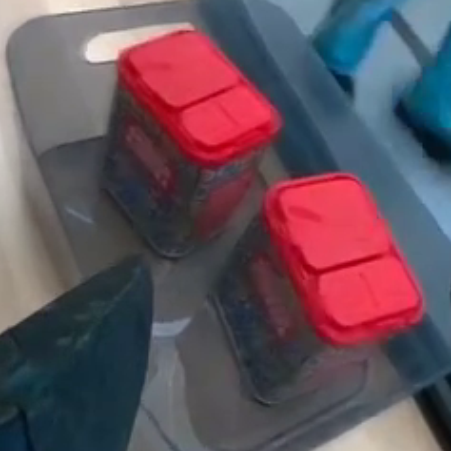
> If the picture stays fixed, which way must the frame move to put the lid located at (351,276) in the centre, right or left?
Right
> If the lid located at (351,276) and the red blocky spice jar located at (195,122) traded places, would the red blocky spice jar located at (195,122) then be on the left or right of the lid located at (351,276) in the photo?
Right
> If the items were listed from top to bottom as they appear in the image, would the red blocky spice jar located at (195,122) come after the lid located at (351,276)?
No
